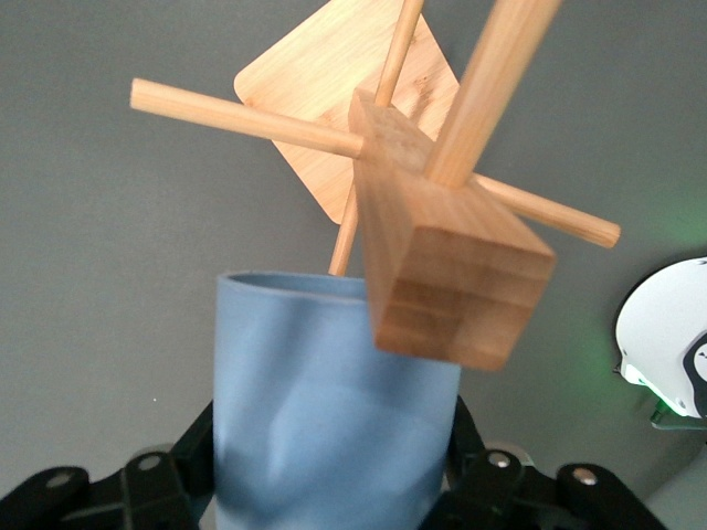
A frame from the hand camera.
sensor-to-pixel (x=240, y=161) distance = 396 millimeters
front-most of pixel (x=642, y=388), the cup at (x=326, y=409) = The cup at (x=326, y=409)
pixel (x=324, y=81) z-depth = 363 millimeters
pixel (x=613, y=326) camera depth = 491 millimeters
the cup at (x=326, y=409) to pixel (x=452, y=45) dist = 355 millimeters
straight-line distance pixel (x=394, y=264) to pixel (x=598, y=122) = 411 millimeters
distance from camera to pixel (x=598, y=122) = 392 millimeters
